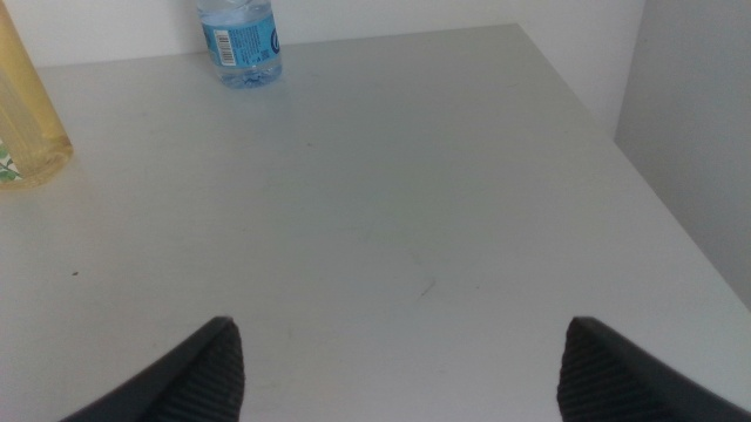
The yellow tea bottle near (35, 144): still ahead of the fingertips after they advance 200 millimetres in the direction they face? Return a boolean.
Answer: true
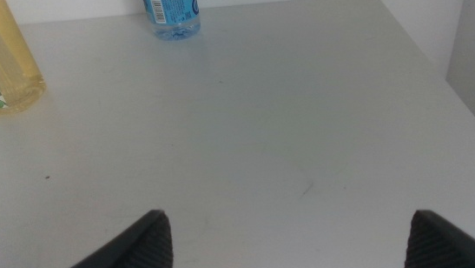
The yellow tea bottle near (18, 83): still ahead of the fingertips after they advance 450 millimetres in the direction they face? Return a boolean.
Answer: false
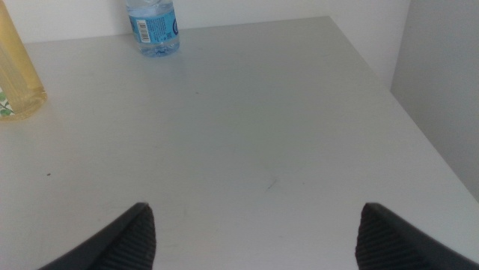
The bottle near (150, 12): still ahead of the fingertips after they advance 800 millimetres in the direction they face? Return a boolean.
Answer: false
